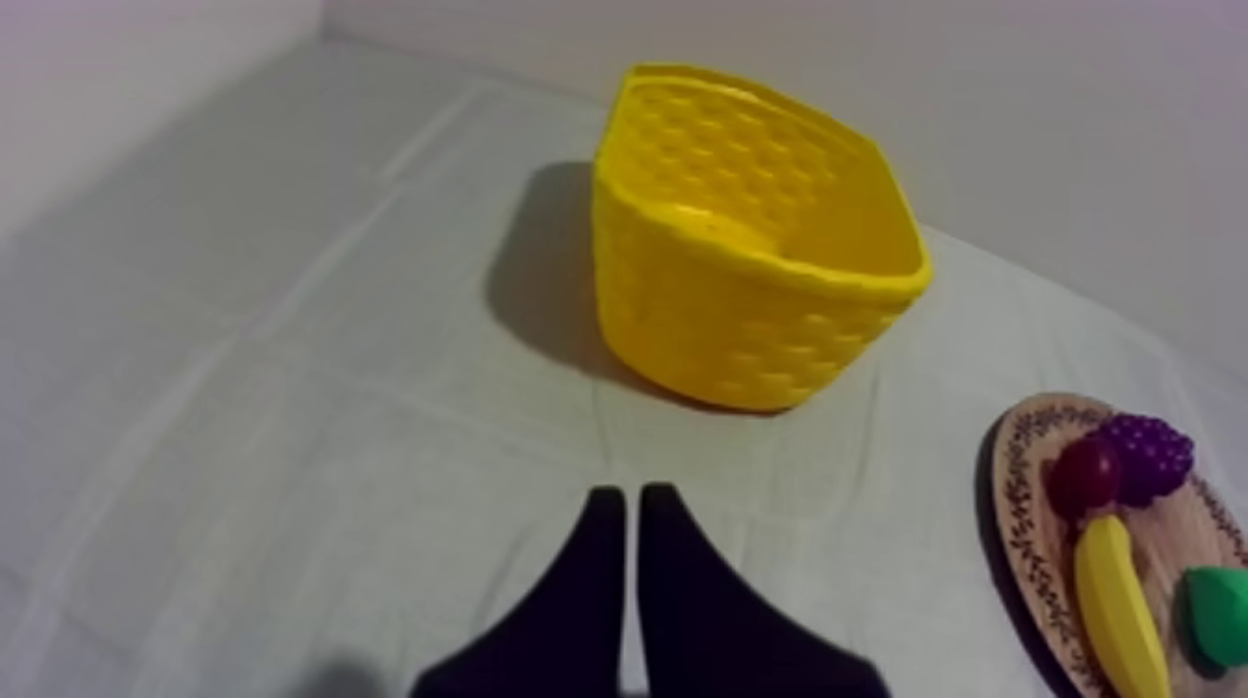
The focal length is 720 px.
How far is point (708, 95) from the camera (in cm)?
48.9
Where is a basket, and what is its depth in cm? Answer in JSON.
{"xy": [799, 240], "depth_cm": 53.0}
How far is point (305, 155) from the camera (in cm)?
49.5
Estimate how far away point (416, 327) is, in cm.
39.5
